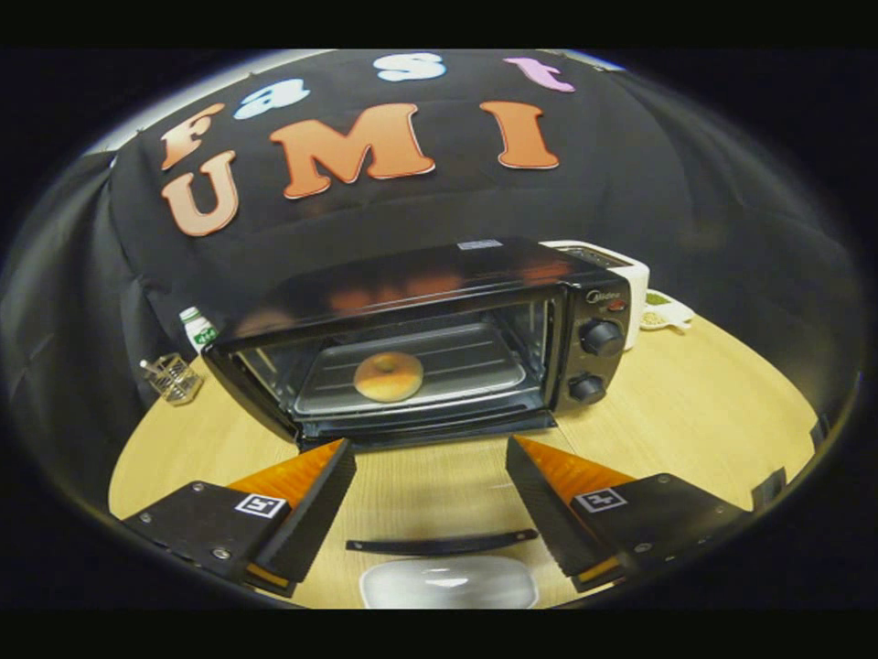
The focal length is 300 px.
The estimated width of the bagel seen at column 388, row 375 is 69 mm.
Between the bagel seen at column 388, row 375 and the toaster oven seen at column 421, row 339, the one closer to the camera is the bagel.
